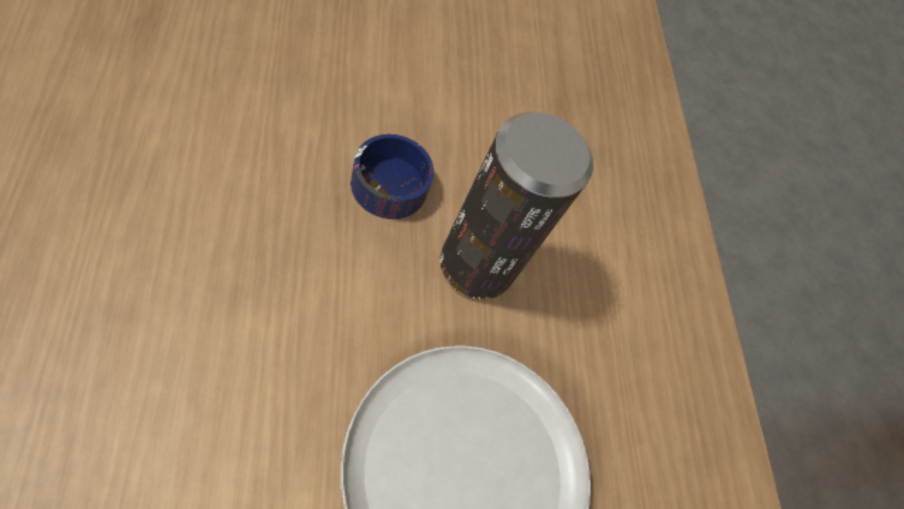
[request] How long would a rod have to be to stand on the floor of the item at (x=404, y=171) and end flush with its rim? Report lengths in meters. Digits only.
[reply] 0.021
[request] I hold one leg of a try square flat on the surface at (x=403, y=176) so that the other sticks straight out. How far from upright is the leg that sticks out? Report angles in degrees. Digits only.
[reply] 0
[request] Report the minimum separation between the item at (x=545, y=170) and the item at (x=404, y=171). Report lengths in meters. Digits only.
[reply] 0.030
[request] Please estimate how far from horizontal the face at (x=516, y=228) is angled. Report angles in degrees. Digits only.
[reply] 90
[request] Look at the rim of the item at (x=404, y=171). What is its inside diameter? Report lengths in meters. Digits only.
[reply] 0.048
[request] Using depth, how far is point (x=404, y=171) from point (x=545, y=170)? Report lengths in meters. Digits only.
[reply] 0.163
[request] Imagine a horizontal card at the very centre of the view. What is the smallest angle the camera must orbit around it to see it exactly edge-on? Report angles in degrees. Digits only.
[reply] 59
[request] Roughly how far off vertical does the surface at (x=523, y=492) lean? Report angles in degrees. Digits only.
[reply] 90
